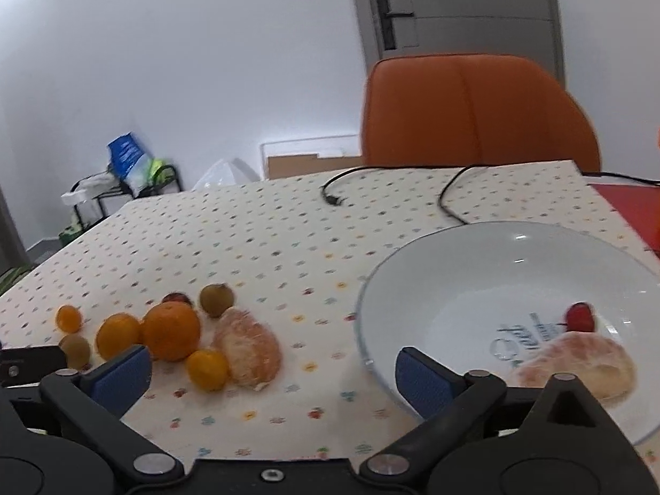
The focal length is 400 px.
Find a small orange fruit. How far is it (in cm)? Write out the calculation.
Pixel: (170, 326)
Edges: (171, 301), (171, 361)
Size in the image = 361 - 301 = 60 px
True size ≈ 4.0 cm
Distance from the camera = focal length · true size / size in the image = 400 · 4.0 / 60 = 26.7 cm
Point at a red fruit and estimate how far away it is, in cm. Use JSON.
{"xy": [580, 319], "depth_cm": 18.1}
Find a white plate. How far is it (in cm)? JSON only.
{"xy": [481, 295], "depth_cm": 24.9}
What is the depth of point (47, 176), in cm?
231.4
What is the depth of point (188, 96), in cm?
181.0
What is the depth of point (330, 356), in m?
0.240
